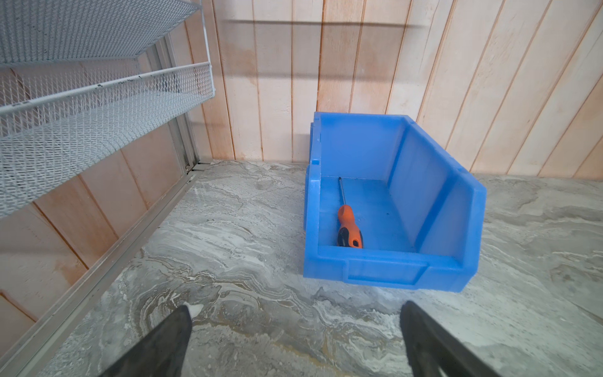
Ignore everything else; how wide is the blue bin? Around 0.156 meters.
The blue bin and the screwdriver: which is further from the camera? The screwdriver.
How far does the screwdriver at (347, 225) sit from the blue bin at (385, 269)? Around 0.073 meters.
